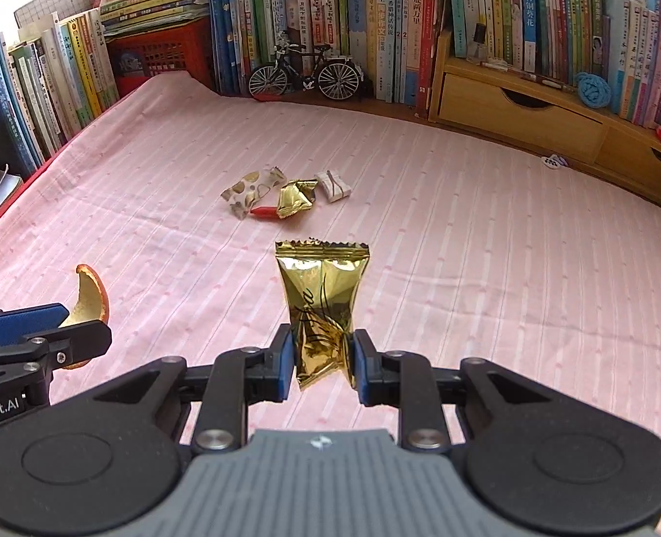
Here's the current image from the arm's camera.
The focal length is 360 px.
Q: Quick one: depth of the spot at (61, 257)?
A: 339 millimetres
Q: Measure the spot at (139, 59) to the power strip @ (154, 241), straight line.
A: not in frame
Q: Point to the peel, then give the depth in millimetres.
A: (90, 295), 171 millimetres
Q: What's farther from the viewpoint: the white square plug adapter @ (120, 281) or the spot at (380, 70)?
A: no white square plug adapter visible
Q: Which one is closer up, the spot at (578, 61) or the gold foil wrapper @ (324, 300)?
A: the gold foil wrapper @ (324, 300)
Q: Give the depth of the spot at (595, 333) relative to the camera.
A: 268 millimetres
